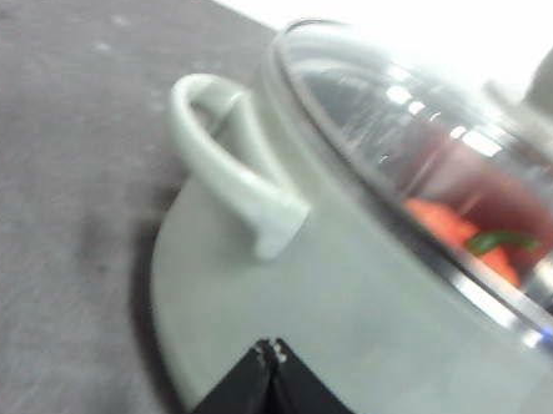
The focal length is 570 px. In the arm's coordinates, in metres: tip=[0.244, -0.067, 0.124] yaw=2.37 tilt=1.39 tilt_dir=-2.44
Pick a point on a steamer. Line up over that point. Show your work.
Steamer: at (336, 306)
Where the gripper would land: below the picture
Gap right in the picture ≈ 0.030 m
Gap up in the picture ≈ 0.047 m
Picture right, in the arm's axes = (cos(yaw), sin(yaw)) = (cos(2.37), sin(2.37)) = (-0.717, 0.697)
Picture up, in the arm's axes = (-sin(yaw), cos(yaw)) = (-0.697, -0.717)
Move = gap right · picture right + gap up · picture up = 0.030 · (-0.717, 0.697) + 0.047 · (-0.697, -0.717) = (-0.054, -0.013) m
Target = tip + move = (0.244, -0.067) + (-0.054, -0.013) = (0.190, -0.080) m
Length of the move = √((-0.054)² + (-0.013)²) = 0.056 m
Lined up before the move (within 0.02 m)? 0.056 ≥ 0.02, so no
